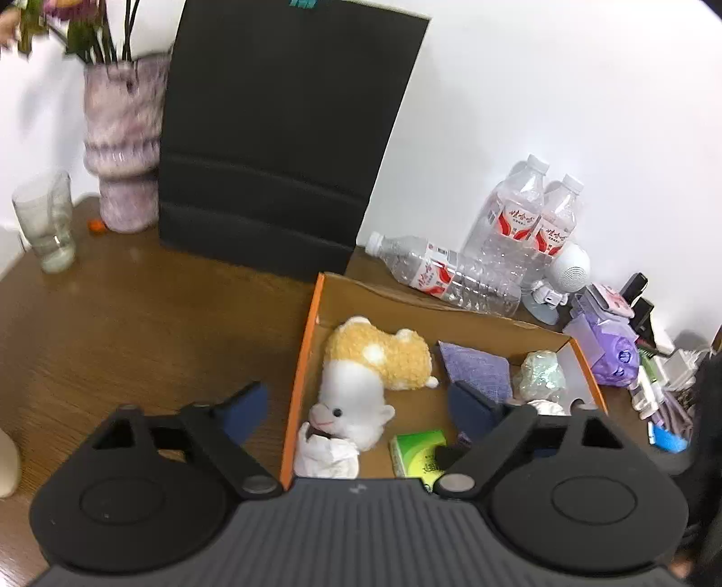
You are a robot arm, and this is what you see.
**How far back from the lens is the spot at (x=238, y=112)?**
~28.7 cm

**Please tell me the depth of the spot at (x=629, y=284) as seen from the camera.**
~52.9 cm

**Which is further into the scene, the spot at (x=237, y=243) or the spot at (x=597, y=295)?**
The spot at (x=597, y=295)

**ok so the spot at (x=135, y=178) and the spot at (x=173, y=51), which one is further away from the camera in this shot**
The spot at (x=135, y=178)

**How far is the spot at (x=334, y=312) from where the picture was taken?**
~34.9 cm

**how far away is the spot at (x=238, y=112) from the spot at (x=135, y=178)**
~17.6 cm

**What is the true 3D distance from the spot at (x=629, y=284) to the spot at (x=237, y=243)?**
~71.7 cm

